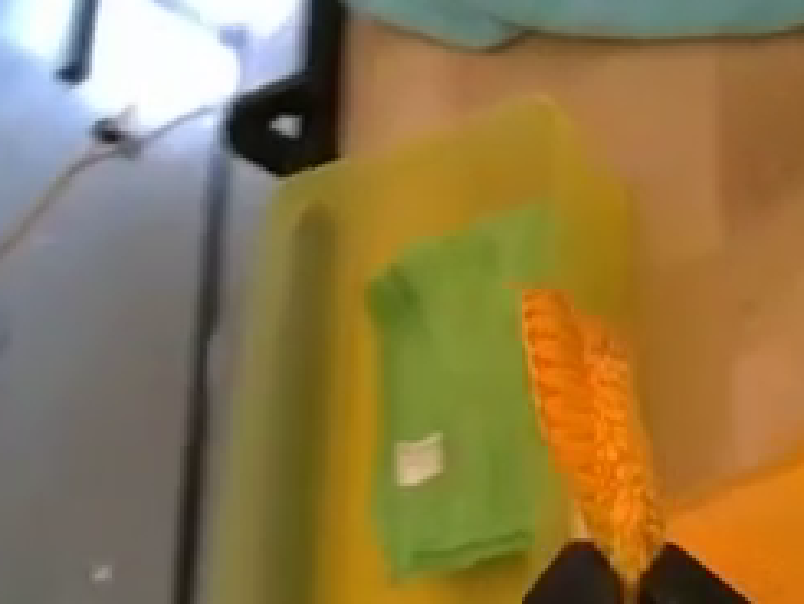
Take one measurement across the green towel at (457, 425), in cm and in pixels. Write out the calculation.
Actual span ≈ 15.4 cm
Edge pixels: (457, 234), (457, 569)
Apparent span = 569 - 234 = 335 px
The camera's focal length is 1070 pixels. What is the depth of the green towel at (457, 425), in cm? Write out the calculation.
Distance = focal length × actual span / apparent span = 1070 × 15.4 / 335 = 49.2 cm
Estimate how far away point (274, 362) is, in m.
0.550
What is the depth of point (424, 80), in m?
0.589
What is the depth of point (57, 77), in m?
2.819
